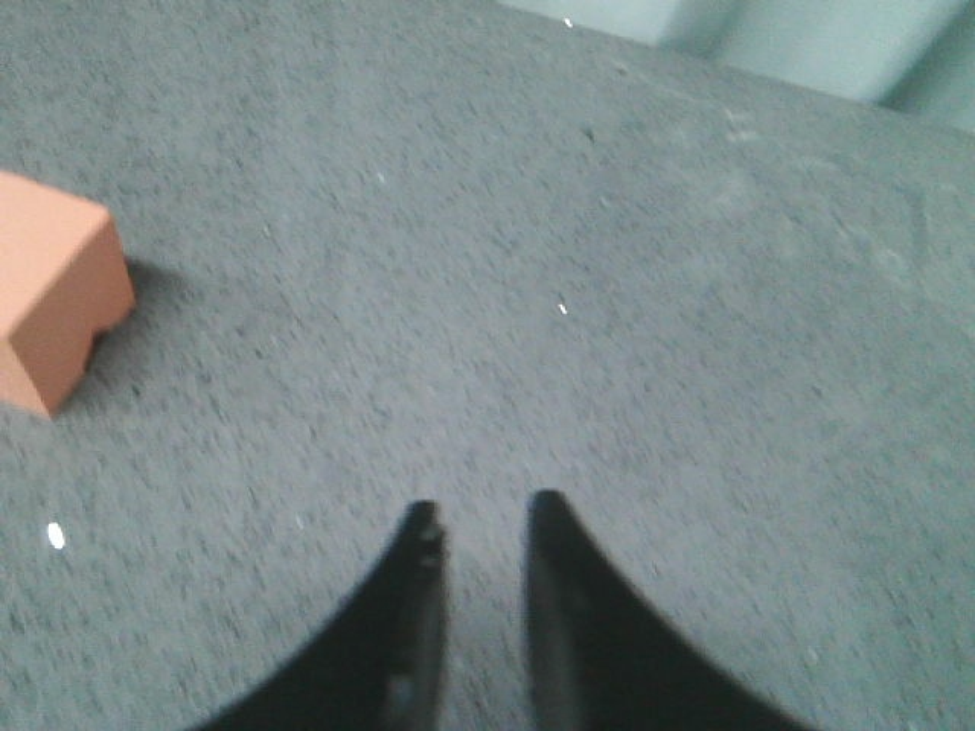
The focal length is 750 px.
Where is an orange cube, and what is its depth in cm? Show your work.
Position in the image: (66, 285)
Edge pixels: (67, 194), (67, 396)
Size in the image = 396 - 194 = 202 px
Physical size: about 7.7 cm
Depth = focal length * physical size / size in the image = 750 * 7.7 / 202 = 28.6 cm
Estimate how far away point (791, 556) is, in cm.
33.0
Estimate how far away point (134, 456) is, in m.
0.29
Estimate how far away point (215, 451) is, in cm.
29.6
